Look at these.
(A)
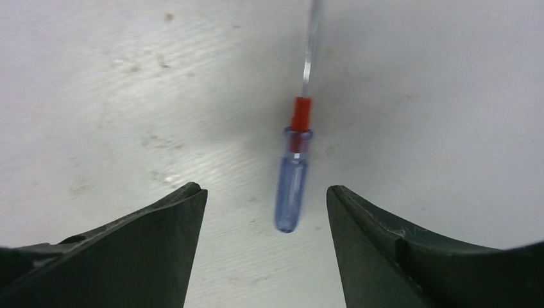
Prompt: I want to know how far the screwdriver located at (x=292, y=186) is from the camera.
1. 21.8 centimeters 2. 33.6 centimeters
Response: 1

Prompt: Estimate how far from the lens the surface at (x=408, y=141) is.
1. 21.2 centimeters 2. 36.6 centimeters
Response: 1

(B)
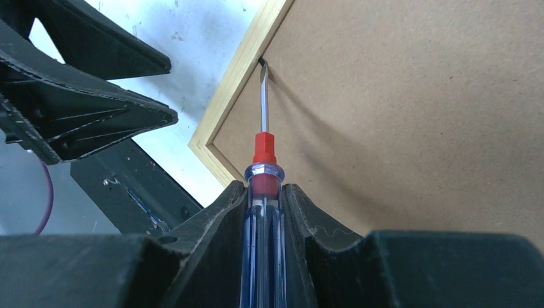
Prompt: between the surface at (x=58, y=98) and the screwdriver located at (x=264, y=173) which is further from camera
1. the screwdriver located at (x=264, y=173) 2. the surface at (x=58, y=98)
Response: 2

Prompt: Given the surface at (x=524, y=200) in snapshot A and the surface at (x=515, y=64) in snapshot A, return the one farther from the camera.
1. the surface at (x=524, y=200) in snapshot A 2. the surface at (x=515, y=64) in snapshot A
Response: 1

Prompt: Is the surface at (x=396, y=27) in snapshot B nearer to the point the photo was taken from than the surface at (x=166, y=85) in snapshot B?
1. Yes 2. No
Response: 1

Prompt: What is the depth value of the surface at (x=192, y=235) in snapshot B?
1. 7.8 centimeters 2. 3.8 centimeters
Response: 1

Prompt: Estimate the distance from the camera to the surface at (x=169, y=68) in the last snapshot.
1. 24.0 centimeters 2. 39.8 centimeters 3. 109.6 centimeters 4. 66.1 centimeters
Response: 1

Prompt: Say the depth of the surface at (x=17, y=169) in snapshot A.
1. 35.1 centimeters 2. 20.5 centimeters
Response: 2

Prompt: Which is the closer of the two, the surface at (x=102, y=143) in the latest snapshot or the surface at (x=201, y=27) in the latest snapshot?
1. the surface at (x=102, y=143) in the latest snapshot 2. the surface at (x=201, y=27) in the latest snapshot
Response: 1

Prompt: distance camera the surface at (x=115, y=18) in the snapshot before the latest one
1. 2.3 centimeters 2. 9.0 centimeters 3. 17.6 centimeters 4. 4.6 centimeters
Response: 3

